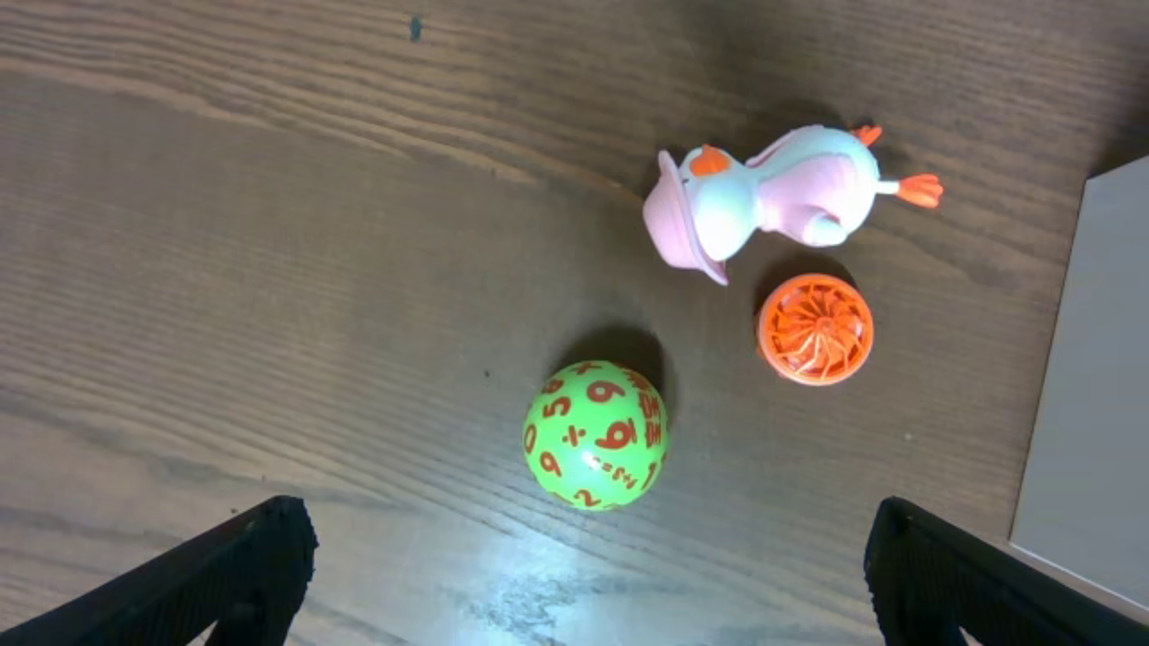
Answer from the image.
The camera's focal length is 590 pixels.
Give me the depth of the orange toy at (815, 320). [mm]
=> ~269 mm
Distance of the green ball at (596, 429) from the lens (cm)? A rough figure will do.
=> ~24 cm
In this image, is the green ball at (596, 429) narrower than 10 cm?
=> yes
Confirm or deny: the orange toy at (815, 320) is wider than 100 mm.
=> no
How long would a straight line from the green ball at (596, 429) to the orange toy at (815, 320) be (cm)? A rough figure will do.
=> ~12 cm
